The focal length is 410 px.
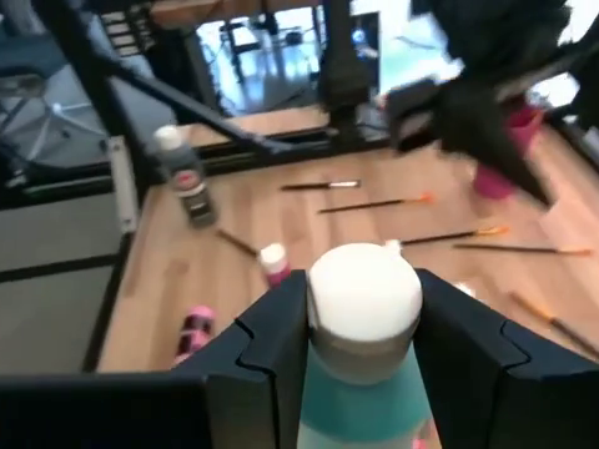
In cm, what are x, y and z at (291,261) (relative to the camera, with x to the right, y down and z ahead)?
(-1.0, 5.1, 56.8)

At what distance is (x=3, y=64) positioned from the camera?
206.0 cm

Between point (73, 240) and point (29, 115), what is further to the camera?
point (29, 115)

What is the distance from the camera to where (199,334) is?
474mm

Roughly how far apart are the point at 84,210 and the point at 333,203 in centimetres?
183.6

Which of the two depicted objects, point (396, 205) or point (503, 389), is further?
point (396, 205)

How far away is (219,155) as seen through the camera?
747 millimetres

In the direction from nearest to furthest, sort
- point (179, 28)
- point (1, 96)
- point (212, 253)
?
point (212, 253), point (179, 28), point (1, 96)

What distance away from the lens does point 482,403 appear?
0.213 feet

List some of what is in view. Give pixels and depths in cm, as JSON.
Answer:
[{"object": "teal bottle", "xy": [366, 343], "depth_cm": 8.4}]

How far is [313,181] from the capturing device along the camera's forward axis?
681 mm

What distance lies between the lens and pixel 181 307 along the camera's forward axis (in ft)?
1.779

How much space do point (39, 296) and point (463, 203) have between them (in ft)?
5.817

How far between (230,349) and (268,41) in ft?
9.760

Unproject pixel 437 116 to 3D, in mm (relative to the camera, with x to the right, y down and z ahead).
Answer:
(82, -64, 236)

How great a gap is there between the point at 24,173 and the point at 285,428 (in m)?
0.837

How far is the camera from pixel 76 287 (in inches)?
68.50

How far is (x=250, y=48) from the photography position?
273.4cm
